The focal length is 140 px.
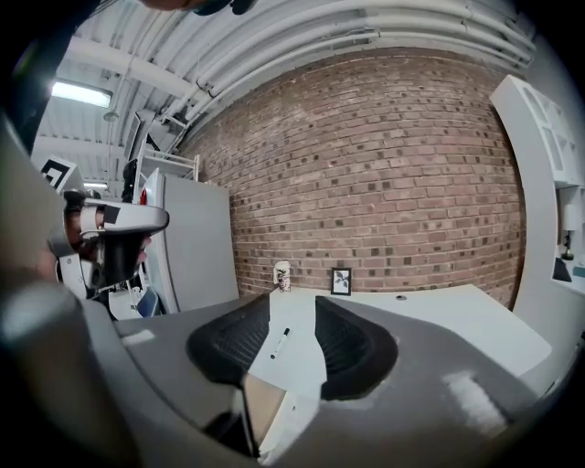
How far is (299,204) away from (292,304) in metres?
0.560

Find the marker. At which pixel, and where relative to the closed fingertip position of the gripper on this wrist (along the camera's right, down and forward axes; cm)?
[281, 345], offset (-3.2, 33.3, 28.0)

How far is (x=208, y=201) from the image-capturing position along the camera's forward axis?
822mm

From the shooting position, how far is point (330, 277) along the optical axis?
0.762 meters

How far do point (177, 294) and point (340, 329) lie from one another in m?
0.885

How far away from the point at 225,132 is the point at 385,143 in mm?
1322

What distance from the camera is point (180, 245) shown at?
0.639 meters

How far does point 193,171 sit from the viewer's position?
1.164 metres

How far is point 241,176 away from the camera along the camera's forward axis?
100.1 centimetres

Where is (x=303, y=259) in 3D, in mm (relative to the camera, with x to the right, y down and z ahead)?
(63, 175, 830)

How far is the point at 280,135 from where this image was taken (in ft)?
2.770

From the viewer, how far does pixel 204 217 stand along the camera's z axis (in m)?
0.790

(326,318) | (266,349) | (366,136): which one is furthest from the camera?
(366,136)

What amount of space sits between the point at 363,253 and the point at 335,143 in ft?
2.082

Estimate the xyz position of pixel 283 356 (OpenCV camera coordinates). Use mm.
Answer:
(-27, 389, 341)

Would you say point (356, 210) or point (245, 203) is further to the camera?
point (245, 203)

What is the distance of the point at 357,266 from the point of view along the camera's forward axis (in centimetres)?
69.5

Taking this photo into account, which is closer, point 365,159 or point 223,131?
point 365,159
